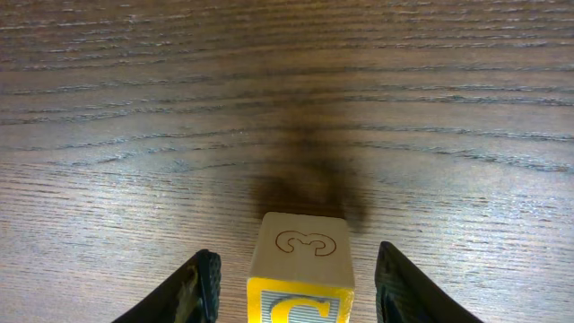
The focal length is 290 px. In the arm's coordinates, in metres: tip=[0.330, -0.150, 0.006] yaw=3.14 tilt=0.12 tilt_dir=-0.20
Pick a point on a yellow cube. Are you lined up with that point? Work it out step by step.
Yellow cube: at (301, 279)
Where the gripper would land: (284, 265)
Gap right in the image: about 0.006 m
Gap up in the image: about 0.009 m, ignoring height (the point only appears below the landing spot because of the viewpoint)
Image right, in the arm's axes = (cos(yaw), sin(yaw)) = (cos(3.14), sin(3.14)) = (-1.000, 0.002)
Image up, in the arm's axes = (-sin(yaw), cos(yaw)) = (-0.002, -1.000)
Move = gap right * image right + gap up * image up = 0.006 * (-1.000, 0.002) + 0.009 * (-0.002, -1.000) = (-0.006, -0.009) m
New position = tip + move = (0.330, -0.150) + (-0.006, -0.009) = (0.324, -0.159) m
Length of the move = sqrt((-0.006)^2 + (-0.009)^2) = 0.011 m
Lined up (within 0.02 m)? 0.011 < 0.02, so yes
